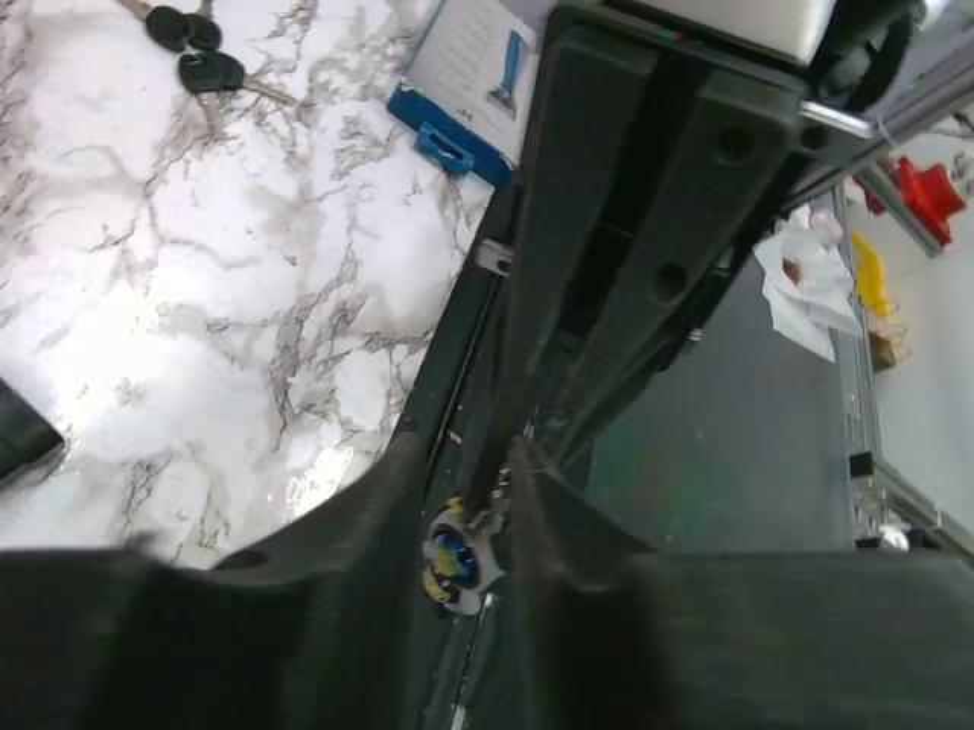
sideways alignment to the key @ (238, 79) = left by 16.6 centimeters
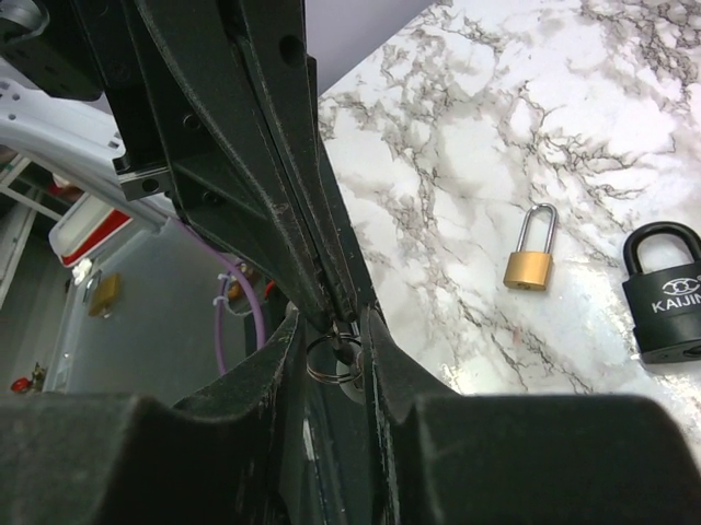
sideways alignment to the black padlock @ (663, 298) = right by 18.2 centimeters
